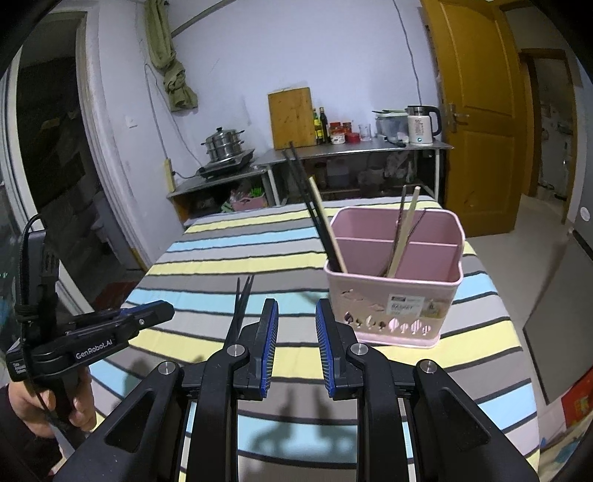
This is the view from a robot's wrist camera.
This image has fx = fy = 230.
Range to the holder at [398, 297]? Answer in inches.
8.2 in
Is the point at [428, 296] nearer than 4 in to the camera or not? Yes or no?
no
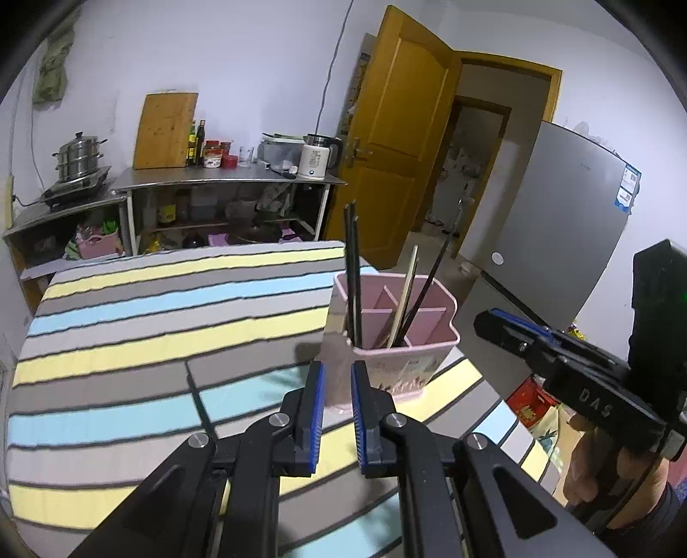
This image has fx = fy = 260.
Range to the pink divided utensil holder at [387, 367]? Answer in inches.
10.8 in
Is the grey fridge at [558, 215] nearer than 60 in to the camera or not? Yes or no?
yes
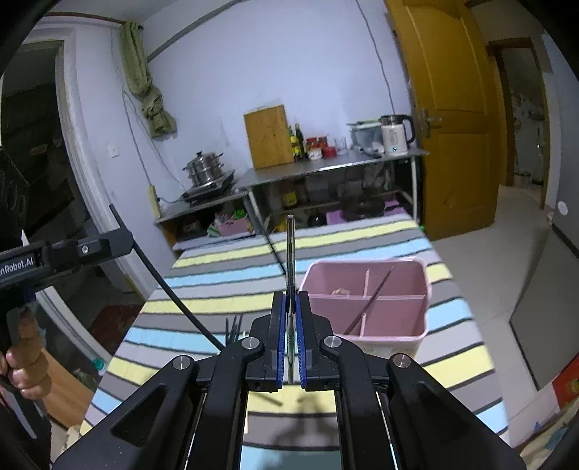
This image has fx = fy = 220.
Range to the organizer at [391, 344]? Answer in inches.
7.7 in
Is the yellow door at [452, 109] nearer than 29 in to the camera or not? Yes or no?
no
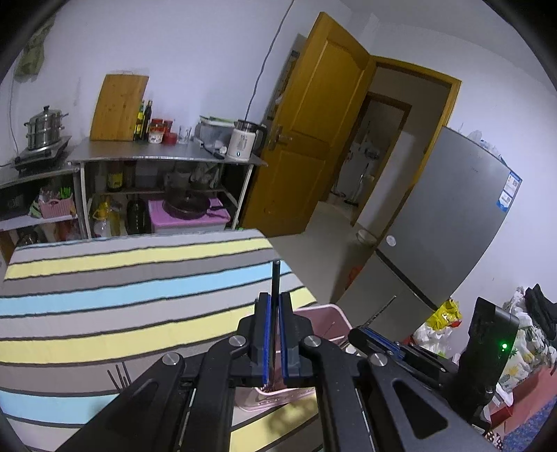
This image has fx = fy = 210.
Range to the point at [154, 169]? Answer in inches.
46.7 in
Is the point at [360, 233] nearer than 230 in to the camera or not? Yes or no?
yes
